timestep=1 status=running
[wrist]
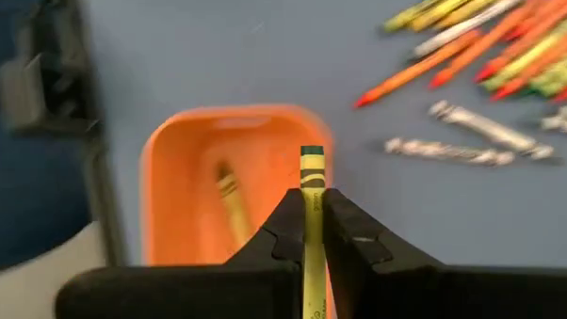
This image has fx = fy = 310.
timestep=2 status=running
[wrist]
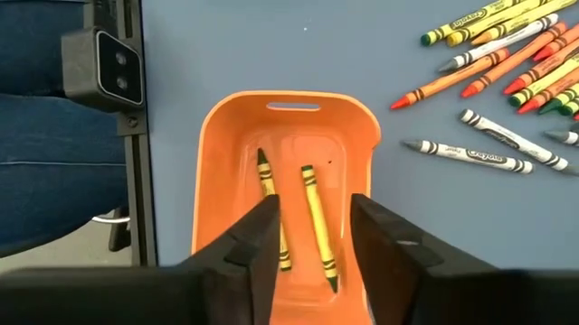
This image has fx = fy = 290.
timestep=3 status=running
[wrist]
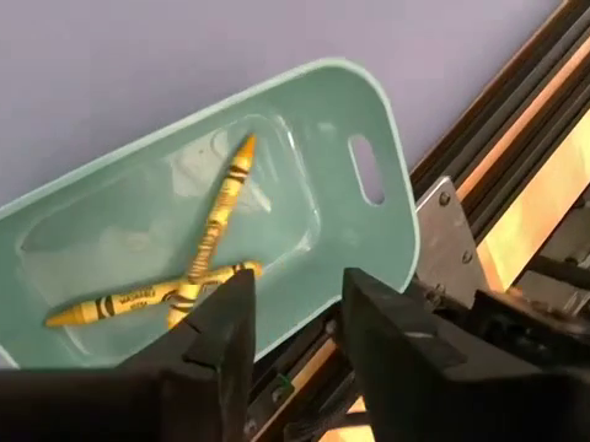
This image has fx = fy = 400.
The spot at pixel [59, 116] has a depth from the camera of 14.1 centimetres.
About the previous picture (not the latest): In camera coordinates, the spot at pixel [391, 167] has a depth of 22.1 centimetres.
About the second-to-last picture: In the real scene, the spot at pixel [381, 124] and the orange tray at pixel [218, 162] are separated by 12.3 centimetres, point to point.
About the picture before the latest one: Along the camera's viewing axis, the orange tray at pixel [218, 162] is 19.0 centimetres out.
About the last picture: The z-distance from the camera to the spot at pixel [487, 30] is 25.1 centimetres.
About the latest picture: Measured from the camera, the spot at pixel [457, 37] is 23.9 centimetres away.
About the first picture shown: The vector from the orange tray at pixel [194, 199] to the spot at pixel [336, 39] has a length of 15.3 centimetres.
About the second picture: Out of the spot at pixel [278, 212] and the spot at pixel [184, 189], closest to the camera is the spot at pixel [278, 212].
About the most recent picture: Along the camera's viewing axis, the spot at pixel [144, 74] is 15.3 centimetres out.
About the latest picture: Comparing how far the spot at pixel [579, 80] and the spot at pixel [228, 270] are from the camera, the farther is the spot at pixel [579, 80].
